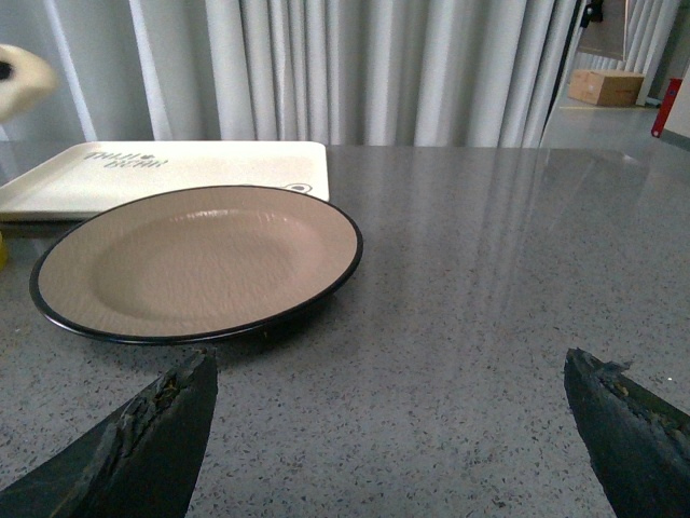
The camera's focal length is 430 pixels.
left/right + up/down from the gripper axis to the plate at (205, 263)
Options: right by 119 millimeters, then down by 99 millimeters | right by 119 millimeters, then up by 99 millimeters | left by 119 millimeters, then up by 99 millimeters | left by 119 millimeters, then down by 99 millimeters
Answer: left by 119 millimeters, then down by 99 millimeters
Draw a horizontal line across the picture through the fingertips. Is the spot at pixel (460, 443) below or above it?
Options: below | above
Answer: below
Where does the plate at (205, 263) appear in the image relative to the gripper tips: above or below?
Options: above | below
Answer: above
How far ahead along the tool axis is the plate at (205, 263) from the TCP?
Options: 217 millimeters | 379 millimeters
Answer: 217 millimeters
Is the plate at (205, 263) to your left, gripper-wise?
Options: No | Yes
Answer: Yes
